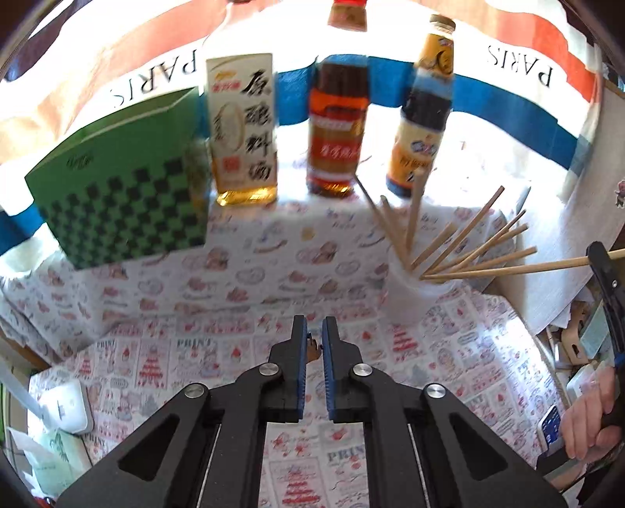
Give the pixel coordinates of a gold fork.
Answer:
(311, 352)

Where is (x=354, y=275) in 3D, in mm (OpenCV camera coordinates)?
(63, 21, 348)

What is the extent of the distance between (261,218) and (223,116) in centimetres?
11.1

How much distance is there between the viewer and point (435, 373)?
0.27m

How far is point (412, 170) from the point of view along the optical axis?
25.6 cm

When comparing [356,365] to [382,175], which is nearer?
[356,365]

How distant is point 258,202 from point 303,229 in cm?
5.9

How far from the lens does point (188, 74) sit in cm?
18.7

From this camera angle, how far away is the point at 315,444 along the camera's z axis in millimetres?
209

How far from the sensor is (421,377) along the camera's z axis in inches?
10.51

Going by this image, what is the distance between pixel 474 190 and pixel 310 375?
1.269ft

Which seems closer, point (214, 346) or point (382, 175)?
point (214, 346)

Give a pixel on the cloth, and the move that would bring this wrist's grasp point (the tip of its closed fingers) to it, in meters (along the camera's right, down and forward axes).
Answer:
(195, 293), offset (-0.151, 0.008, 0.157)

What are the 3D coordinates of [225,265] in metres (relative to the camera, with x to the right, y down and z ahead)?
(-0.099, 0.005, 0.268)

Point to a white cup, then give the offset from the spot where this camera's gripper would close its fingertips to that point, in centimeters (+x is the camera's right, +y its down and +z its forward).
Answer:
[414,301], offset (12.8, 1.5, 14.4)

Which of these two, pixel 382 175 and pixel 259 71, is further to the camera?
pixel 382 175

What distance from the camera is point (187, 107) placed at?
0.15 meters

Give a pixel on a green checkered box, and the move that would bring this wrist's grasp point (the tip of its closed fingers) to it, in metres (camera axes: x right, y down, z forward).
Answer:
(117, 203), offset (-0.159, -0.082, 0.016)

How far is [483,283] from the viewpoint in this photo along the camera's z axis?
446mm

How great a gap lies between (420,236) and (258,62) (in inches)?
11.48

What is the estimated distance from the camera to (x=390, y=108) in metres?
0.23
